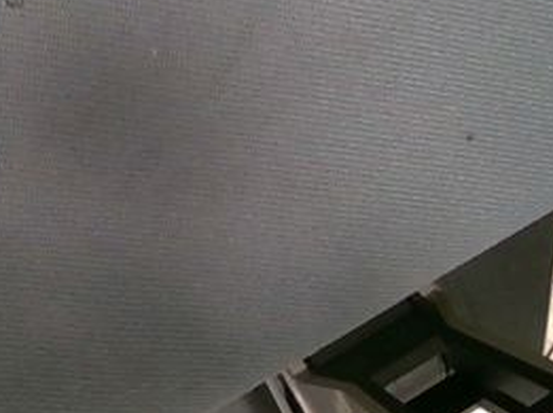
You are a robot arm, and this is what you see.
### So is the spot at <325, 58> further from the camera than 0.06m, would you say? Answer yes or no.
Yes.

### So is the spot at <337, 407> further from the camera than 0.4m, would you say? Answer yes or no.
Yes.

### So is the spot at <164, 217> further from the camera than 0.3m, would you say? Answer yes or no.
No.

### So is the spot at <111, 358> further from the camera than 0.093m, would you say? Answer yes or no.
Yes.

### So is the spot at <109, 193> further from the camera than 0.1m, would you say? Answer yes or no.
Yes.

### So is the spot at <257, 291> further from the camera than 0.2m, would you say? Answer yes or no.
No.

